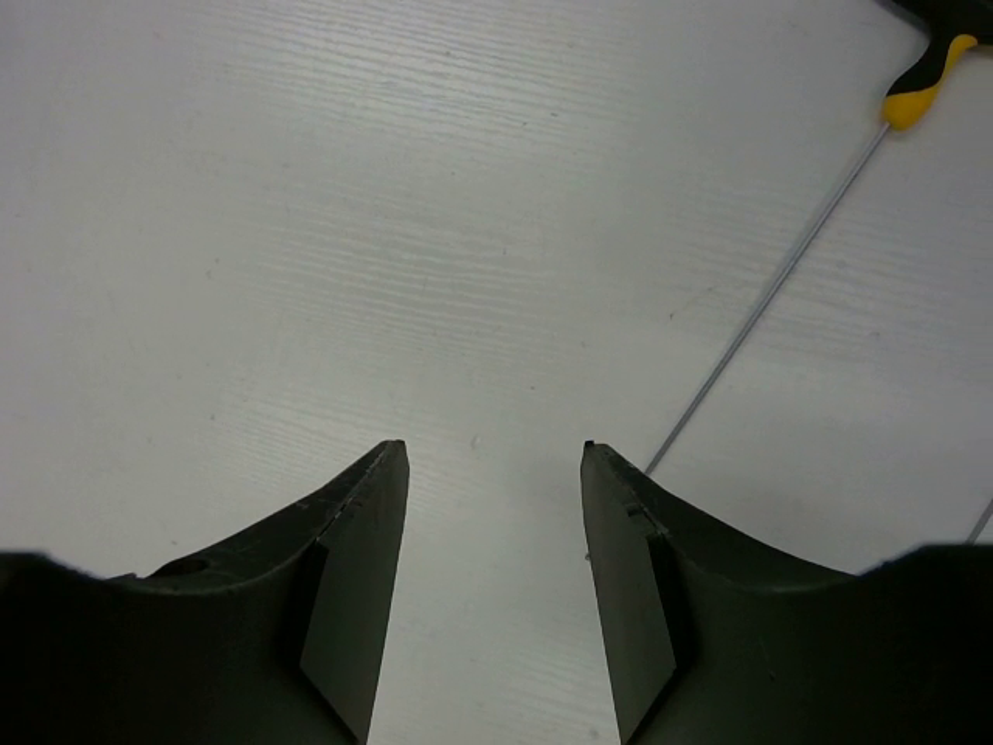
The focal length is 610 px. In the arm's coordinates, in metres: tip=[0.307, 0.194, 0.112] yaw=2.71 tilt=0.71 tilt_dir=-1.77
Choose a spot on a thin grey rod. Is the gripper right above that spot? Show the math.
Thin grey rod: at (798, 249)
Going straight down, the gripper lands at: (545, 378)
Gap right in the picture ≈ 0.094 m
Gap up in the picture ≈ 0.051 m
Picture right, in the arm's axes = (cos(yaw), sin(yaw)) = (cos(2.71), sin(2.71)) = (-0.908, 0.418)
Picture up, in the arm's axes = (-sin(yaw), cos(yaw)) = (-0.418, -0.908)
Move = gap right * picture right + gap up * picture up = 0.094 * (-0.908, 0.418) + 0.051 * (-0.418, -0.908) = (-0.107, -0.007) m
Goal = tip + move = (0.307, 0.194) + (-0.107, -0.007) = (0.200, 0.187) m
Distance to move = sqrt((-0.107)^2 + (-0.007)^2) = 0.107 m
Lined up (within 0.02 m)? 0.107 >= 0.02, so no
